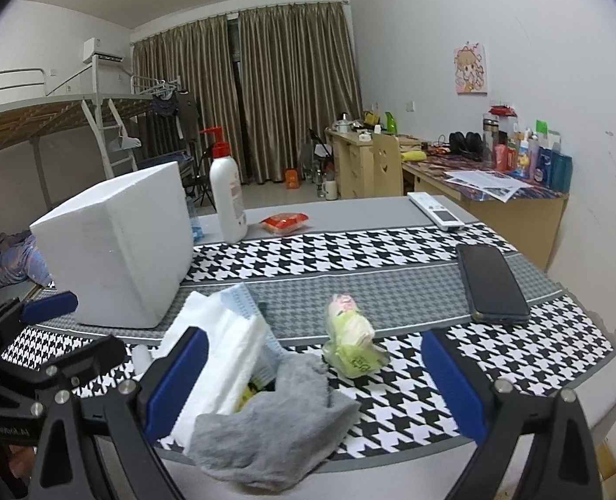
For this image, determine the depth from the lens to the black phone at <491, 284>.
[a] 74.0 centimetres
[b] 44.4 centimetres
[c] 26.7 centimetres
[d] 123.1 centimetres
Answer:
c
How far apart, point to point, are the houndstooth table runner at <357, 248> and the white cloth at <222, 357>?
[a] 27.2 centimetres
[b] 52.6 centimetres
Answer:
a
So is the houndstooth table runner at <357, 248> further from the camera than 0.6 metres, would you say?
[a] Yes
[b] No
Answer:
b
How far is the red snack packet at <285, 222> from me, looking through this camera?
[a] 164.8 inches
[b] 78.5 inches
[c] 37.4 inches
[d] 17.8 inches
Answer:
d
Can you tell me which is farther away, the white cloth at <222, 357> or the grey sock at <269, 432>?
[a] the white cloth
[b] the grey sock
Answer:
a
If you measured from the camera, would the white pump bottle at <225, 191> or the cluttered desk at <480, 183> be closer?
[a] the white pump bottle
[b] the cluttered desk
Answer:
a
